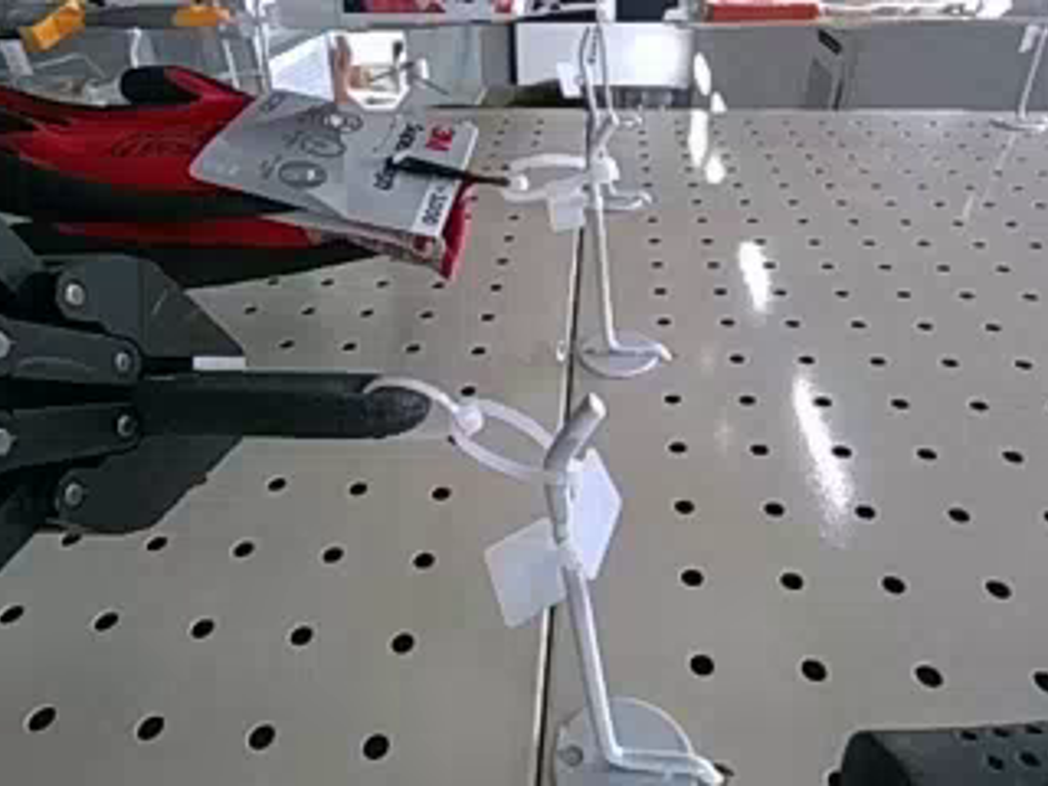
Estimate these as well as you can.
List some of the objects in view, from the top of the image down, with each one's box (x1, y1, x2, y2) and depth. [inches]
1. white display hook: [576, 26, 671, 380], 11.9 in
2. white display hook: [544, 396, 724, 786], 6.3 in

